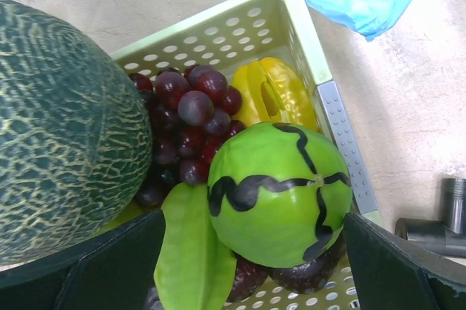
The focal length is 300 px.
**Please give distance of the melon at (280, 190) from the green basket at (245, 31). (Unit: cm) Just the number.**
12.7

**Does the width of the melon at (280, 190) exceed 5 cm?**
yes

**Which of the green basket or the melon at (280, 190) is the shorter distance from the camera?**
melon

